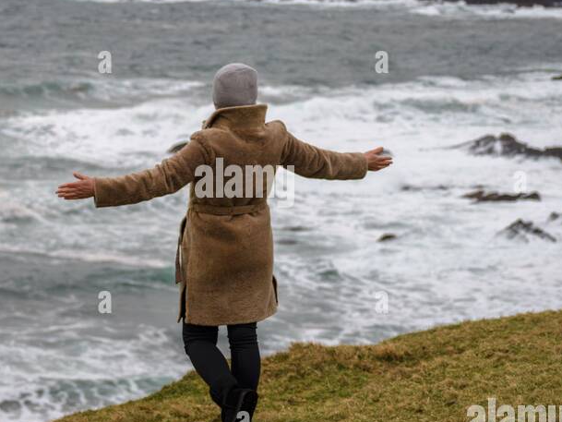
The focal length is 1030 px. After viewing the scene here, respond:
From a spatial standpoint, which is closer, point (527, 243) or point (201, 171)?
point (201, 171)

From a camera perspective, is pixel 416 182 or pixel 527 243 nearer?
pixel 527 243

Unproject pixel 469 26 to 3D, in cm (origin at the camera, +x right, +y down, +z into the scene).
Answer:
(1388, -1362, 7656)

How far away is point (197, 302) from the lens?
6369 mm

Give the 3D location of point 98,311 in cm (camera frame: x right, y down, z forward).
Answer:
(-332, 183, 1853)

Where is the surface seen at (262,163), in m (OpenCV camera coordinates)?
(-0.11, -0.29, 6.27)

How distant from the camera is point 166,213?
85.3ft

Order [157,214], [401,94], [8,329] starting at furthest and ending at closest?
[401,94] → [157,214] → [8,329]

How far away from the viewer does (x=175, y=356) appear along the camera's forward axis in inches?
637

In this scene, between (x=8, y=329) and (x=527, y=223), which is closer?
(x=8, y=329)

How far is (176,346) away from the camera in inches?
660

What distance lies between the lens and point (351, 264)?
2107cm

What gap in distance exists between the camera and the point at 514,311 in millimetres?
17583

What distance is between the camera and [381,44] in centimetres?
6461

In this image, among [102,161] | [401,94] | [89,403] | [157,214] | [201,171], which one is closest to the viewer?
[201,171]

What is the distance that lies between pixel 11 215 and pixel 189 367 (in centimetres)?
1156

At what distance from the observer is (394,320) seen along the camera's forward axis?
684 inches

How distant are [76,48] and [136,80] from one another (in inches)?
561

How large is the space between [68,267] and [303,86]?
2821cm

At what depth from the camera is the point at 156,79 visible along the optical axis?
166 ft

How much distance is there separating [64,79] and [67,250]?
27.4 meters

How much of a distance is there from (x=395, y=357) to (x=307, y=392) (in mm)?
1096

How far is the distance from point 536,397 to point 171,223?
18.2 meters
